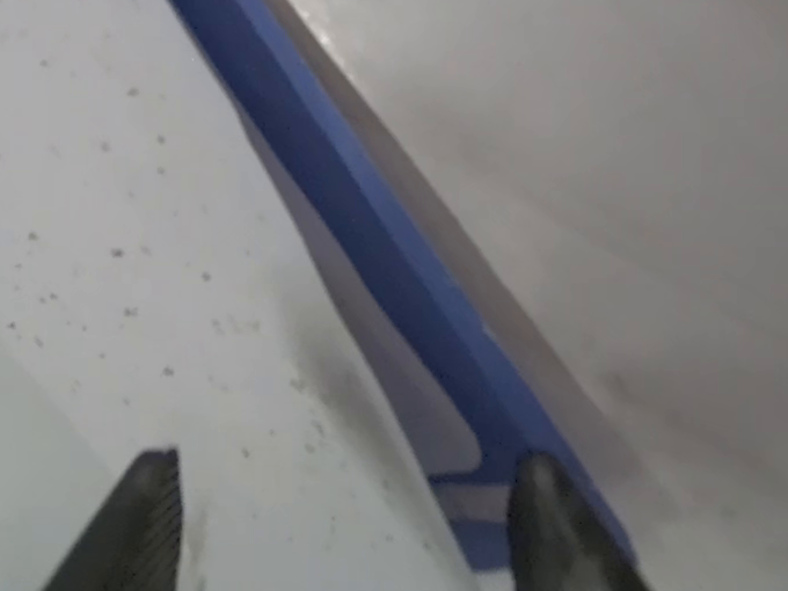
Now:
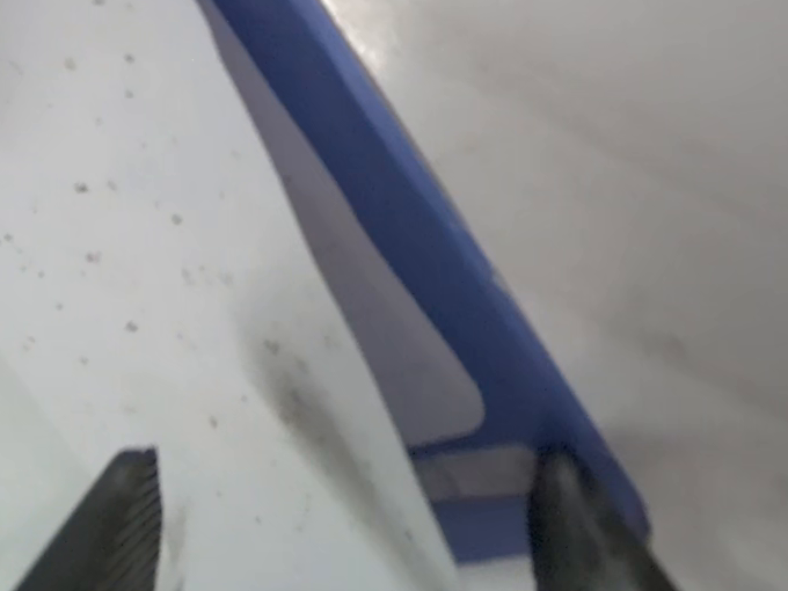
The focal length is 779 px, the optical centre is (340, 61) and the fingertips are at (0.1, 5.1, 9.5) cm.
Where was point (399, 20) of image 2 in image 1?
[402, 114]
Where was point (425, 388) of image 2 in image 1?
[431, 429]
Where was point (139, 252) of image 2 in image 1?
[169, 303]
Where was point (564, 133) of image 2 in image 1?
[533, 209]
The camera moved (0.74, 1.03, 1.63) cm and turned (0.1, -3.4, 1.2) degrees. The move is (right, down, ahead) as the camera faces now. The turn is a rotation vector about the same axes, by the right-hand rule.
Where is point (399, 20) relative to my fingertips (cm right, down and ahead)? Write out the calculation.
Same point in image 1: (402, 114)
Lens distortion: small
Corrected for the turn = (402, 114) rotated by (-0.1, 3.4, -1.2) degrees = (450, 114)
Shift in y = 114 - 20 = 94 px
Pixels from centre = 114 - 61 = 53 px
Depth = (focal length * move down - pixels from centre * move ahead) / shift = (779 * 1.03 - 53 * 1.63) / 94 = (802.37 - 86.39) / 94 = 715.98 / 94 = 7.6 cm
Right of the camera = (x - centre x) * depth / focal length = (399 - 340) * 7.6 / 779 = 0.6 cm
Down from the camera = (y - centre y) * depth / focal length = (20 - 61) * 7.6 / 779 = -0.4 cm
Offset = (right, down, depth) - fingertips = (0.6, -0.4, 7.6) - (0.1, 5.1, 9.5) = (0.5, -5.5, -1.9) cm
If I closed now, would that point be between the fingertips? no
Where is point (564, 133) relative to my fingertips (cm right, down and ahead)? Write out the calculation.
Same point in image 1: (533, 209)
Lens distortion: small
Corrected for the turn = (533, 209) rotated by (-0.1, 3.4, -1.2) degrees = (586, 208)
Shift in y = 208 - 133 = 75 px
Pixels from centre = 208 - 61 = 147 px
Depth = (focal length * move down - pixels from centre * move ahead) / shift = (779 * 1.03 - 147 * 1.63) / 75 = (802.37 - 239.61) / 75 = 562.76 / 75 = 7.5 cm
Right of the camera = (x - centre x) * depth / focal length = (564 - 340) * 7.5 / 779 = 2.2 cm
Down from the camera = (y - centre y) * depth / focal length = (133 - 61) * 7.5 / 779 = 0.7 cm
Offset = (right, down, depth) - fingertips = (2.2, 0.7, 7.5) - (0.1, 5.1, 9.5) = (2.1, -4.4, -2.0) cm
If I closed now, would that point be between the fingertips? no
